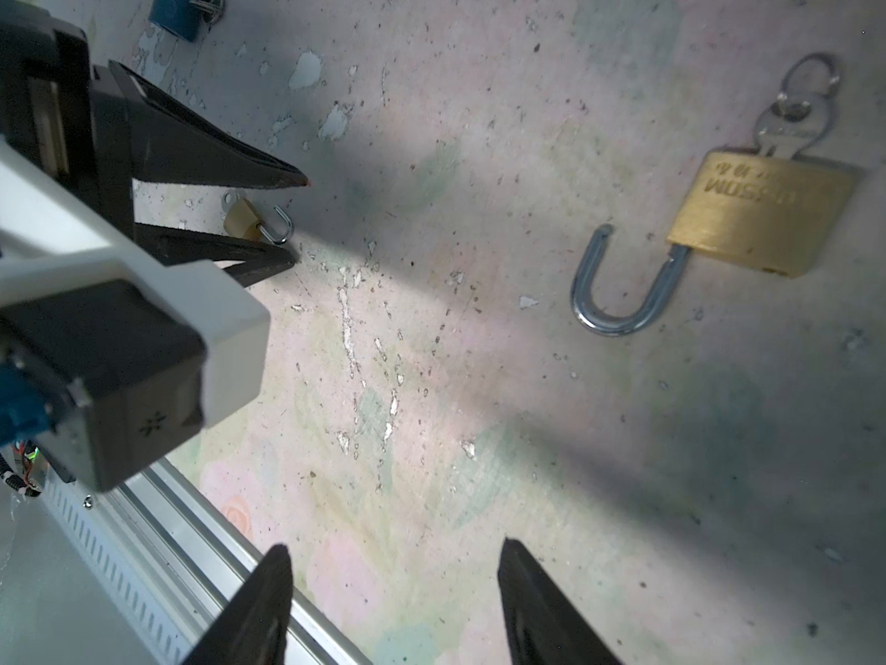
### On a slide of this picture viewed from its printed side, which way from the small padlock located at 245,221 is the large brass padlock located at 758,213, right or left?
right

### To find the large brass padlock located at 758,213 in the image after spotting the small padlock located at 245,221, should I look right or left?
right

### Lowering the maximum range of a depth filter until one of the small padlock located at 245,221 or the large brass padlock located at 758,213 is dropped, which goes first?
the small padlock

